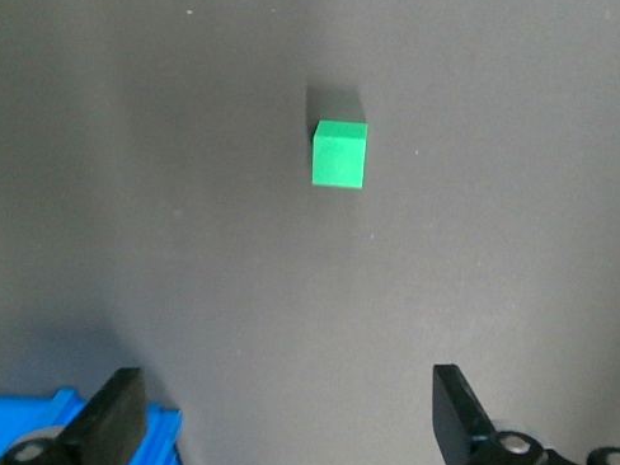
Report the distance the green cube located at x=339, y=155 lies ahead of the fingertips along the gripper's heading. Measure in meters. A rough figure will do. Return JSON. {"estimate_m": 0.18}
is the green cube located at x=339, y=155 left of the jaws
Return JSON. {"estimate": false}
